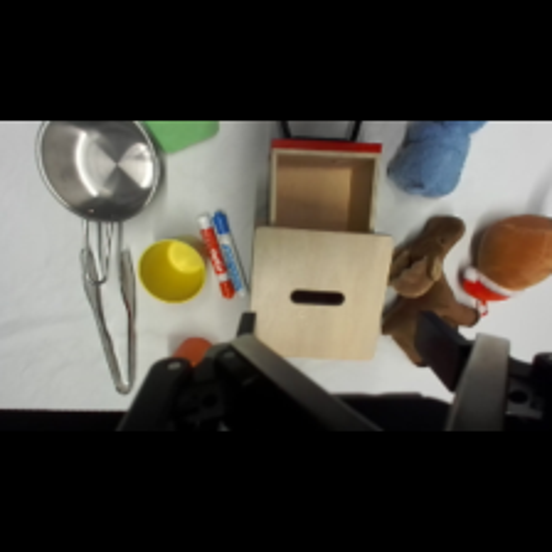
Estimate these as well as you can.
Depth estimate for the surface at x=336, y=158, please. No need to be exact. About 34 centimeters.
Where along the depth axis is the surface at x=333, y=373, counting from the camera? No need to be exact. About 52 centimeters.
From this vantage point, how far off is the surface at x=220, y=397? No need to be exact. About 10 centimeters.
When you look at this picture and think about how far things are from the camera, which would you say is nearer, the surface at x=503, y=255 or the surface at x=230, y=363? The surface at x=230, y=363.
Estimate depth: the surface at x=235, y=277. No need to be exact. About 44 centimeters.
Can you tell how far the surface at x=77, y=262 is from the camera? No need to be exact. About 43 centimeters.
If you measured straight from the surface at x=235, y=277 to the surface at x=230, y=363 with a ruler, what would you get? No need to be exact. About 34 centimeters.
